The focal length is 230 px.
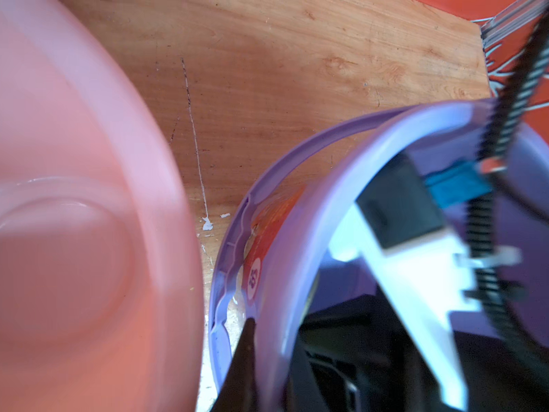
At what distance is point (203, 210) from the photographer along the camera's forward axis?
9.50 inches

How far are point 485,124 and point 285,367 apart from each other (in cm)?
10.9

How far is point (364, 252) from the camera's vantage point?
0.313 ft

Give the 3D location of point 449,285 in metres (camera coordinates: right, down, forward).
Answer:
(0.067, 0.029, 0.091)

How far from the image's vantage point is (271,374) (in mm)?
67

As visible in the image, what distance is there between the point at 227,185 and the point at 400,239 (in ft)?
0.633

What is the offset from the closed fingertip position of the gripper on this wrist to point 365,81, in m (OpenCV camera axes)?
(0.138, -0.222, 0.247)

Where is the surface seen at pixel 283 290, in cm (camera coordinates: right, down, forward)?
(0.3, 2.4, 7.0)

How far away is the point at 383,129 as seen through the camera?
0.082 metres

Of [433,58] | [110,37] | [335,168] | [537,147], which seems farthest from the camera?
[433,58]

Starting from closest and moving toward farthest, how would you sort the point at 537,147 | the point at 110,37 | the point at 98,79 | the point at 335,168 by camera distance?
the point at 98,79, the point at 335,168, the point at 537,147, the point at 110,37

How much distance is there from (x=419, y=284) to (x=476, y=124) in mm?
64

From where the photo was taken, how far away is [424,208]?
91 mm

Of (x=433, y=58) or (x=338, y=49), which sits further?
(x=433, y=58)

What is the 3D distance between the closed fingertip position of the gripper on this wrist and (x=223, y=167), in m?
0.188

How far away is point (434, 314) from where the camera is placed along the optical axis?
0.300 ft

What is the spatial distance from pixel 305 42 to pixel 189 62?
0.531ft

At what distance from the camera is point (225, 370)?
17.4cm

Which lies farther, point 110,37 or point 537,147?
point 110,37

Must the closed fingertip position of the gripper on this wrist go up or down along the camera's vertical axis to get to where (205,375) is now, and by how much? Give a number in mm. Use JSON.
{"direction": "down", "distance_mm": 106}

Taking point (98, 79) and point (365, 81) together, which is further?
point (365, 81)

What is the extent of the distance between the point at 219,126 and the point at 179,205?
20.4cm

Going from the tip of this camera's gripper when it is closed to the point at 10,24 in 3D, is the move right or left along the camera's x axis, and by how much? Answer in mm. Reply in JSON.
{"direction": "left", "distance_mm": 63}

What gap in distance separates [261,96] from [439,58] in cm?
36.3

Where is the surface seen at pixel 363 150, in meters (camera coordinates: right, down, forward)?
(0.030, -0.018, 0.079)

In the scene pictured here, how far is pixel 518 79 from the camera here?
2.96 inches

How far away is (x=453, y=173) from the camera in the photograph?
94mm
